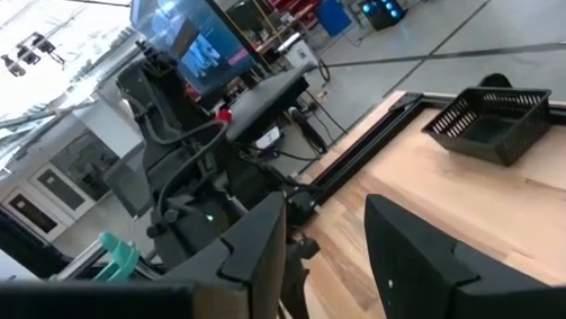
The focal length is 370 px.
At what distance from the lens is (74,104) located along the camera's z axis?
4431 mm

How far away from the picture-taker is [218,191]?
0.409 m

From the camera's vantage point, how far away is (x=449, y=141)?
562 mm

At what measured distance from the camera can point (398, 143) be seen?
0.725 metres

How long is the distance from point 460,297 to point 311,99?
4397 mm

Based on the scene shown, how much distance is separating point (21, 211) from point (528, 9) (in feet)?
18.817

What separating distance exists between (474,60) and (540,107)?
2.665m

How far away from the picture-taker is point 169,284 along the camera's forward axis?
37mm

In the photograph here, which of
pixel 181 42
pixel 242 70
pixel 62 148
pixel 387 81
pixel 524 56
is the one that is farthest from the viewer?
pixel 62 148

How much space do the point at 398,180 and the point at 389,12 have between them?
4.690m

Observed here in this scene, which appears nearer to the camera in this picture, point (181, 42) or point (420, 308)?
point (420, 308)

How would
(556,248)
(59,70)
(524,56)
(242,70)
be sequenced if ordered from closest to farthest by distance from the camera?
(556,248)
(242,70)
(524,56)
(59,70)

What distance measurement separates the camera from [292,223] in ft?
2.405

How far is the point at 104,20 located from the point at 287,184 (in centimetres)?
435.1

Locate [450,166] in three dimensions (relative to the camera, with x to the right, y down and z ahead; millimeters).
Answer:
(263, 10, 568)

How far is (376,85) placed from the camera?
11.963 ft

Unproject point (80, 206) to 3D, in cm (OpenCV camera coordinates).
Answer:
(-262.8, 61.1, 483.2)

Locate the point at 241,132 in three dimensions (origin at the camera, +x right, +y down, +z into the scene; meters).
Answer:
(-0.127, -0.083, 1.127)

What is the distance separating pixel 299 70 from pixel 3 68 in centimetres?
416.3

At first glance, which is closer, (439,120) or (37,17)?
(439,120)

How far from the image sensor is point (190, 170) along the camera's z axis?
41.3 centimetres

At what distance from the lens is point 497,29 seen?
2872mm

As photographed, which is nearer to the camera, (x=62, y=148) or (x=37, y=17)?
(x=37, y=17)
